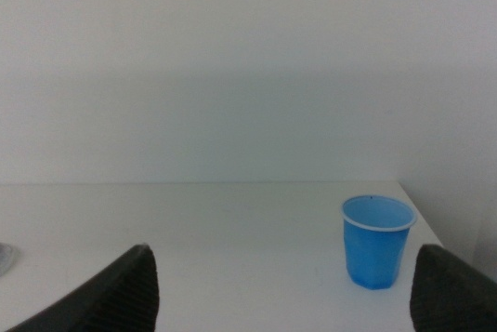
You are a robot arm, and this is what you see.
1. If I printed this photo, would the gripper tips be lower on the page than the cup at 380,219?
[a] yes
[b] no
a
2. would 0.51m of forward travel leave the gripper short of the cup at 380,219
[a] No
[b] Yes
a
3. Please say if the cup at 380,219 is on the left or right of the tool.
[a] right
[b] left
a
